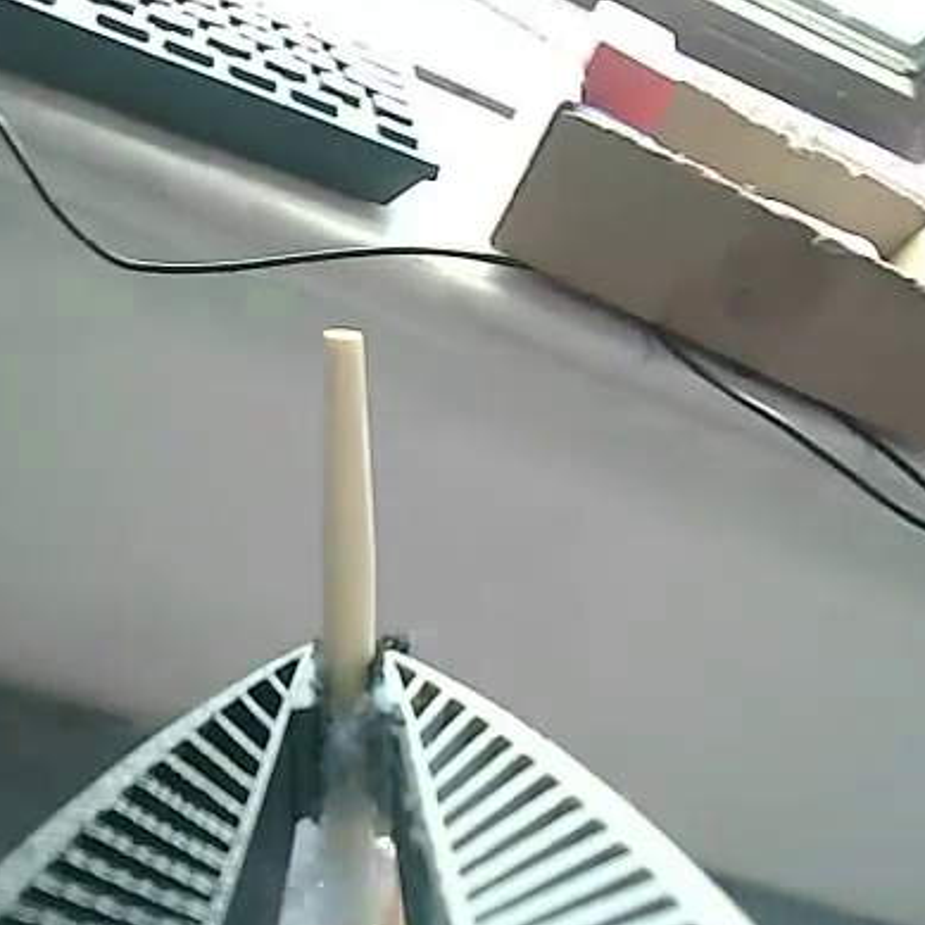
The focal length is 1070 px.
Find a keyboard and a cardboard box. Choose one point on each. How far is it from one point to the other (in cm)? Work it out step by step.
Keyboard: at (139, 32), depth ≈ 32.1 cm
Cardboard box: at (759, 267), depth ≈ 33.6 cm
Offset across the image ≈ 20.1 cm
Depth offset = 33.6 - 32.1 = 1.5 cm
Total distance = sqrt(offset across the image^2 + depth offset^2) = sqrt(20.1^2 + 1.5^2) = 20.2 cm
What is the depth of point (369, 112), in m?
0.346
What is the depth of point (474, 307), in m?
0.349
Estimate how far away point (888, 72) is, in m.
0.677
